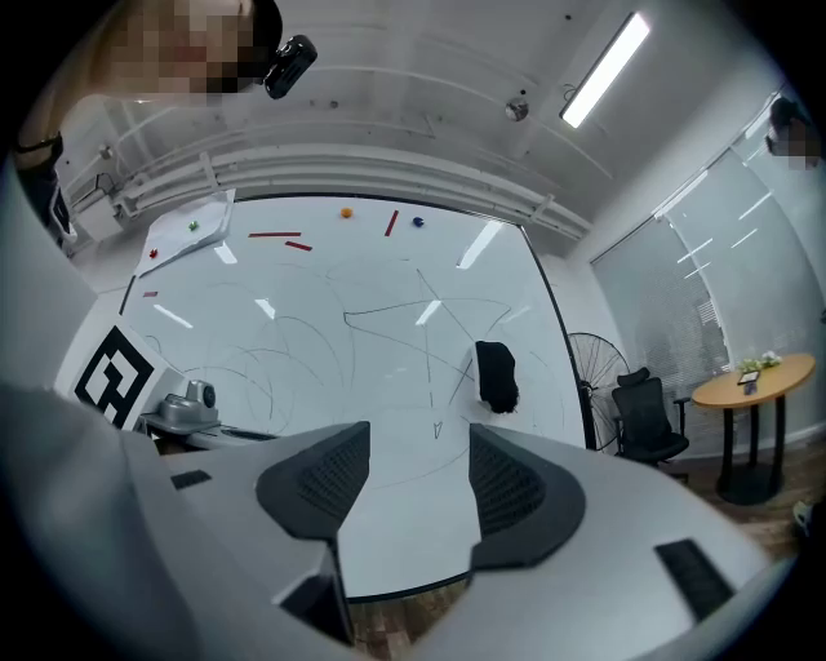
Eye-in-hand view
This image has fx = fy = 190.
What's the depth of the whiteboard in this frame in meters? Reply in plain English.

From where the picture was taken, the whiteboard is about 0.32 m away.

